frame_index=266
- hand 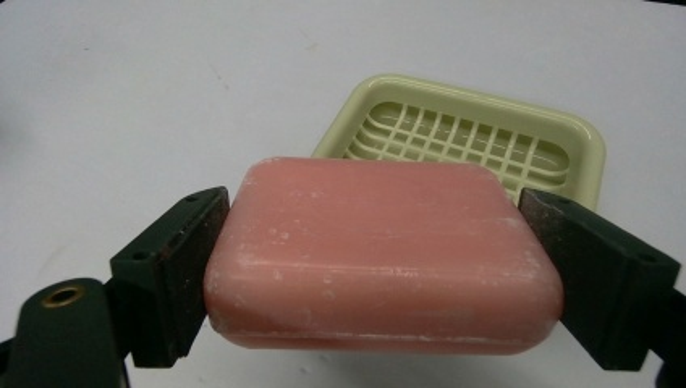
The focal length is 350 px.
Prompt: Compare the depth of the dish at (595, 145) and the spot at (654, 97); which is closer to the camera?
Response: the dish at (595, 145)

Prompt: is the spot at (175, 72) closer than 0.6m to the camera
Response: yes

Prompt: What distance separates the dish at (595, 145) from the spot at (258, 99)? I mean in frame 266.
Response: 0.199m

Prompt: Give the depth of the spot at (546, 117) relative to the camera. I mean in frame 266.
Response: 0.166m

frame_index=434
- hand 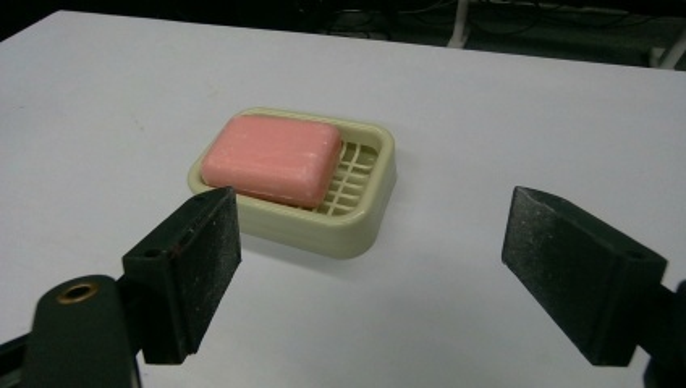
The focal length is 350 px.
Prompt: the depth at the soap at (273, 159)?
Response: 0.205m

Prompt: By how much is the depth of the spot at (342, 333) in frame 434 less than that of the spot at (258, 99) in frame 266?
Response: 0.062m

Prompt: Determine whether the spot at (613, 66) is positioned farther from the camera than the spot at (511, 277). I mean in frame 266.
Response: yes

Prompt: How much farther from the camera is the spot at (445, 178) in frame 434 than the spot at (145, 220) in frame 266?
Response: 0.036m

